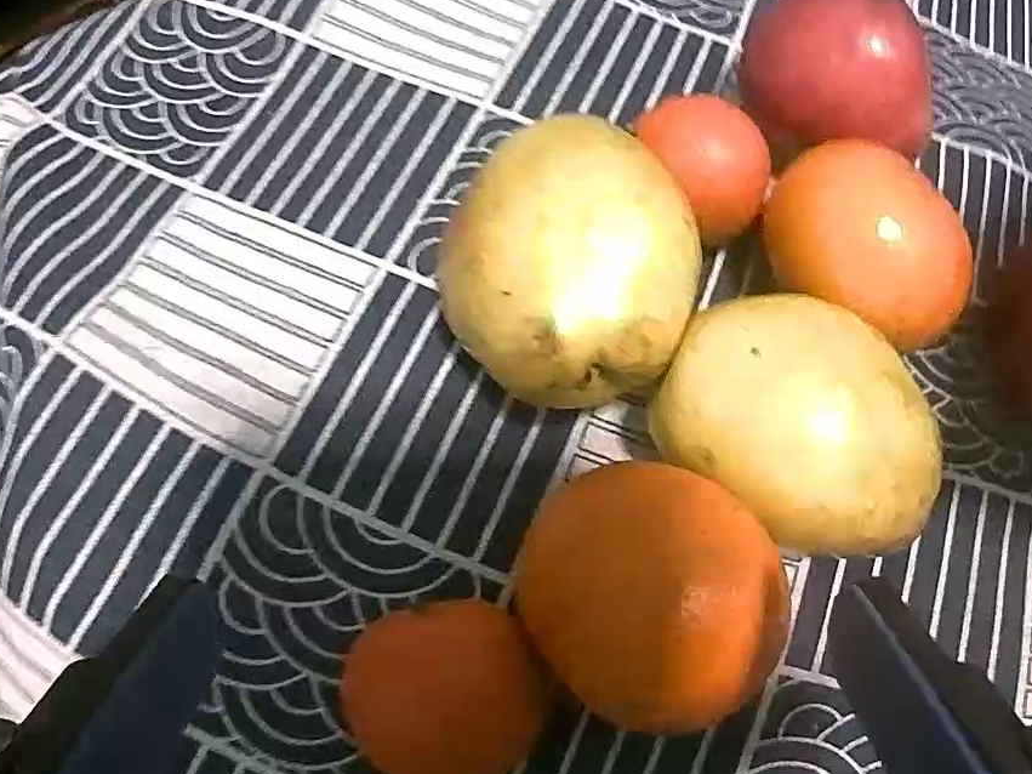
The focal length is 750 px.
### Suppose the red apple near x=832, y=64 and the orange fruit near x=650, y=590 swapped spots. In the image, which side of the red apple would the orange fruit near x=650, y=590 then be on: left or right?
Right.

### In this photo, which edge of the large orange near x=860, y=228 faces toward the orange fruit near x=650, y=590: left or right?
Left.

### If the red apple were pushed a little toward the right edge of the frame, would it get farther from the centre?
Yes.

